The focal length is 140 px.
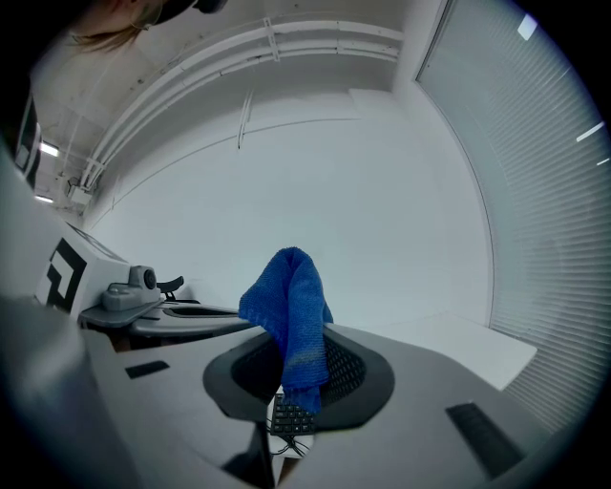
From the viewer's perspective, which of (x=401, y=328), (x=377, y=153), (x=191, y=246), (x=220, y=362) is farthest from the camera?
(x=191, y=246)

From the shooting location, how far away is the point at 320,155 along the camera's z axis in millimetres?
826

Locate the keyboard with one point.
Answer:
(289, 416)

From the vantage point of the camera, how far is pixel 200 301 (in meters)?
0.827

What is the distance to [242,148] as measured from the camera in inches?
35.21

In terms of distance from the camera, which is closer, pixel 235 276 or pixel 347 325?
pixel 347 325

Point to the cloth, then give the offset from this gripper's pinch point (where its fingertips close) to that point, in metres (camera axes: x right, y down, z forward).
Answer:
[291,320], offset (-0.001, -0.007, -0.019)

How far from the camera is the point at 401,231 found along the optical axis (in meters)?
0.727

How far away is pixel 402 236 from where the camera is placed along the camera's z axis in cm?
72.4

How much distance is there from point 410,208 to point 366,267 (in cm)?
45.3

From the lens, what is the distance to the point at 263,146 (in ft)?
2.875

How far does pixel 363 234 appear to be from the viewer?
754 mm

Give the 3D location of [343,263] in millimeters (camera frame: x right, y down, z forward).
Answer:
(212, 76, 753)

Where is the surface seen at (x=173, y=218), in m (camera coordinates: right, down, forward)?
(-1.038, -0.246, 0.912)

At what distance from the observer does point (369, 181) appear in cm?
77.5

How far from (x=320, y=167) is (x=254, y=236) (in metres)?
0.579

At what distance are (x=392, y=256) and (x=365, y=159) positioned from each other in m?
0.624

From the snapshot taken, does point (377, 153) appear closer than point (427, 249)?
No

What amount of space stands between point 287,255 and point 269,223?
2.453ft
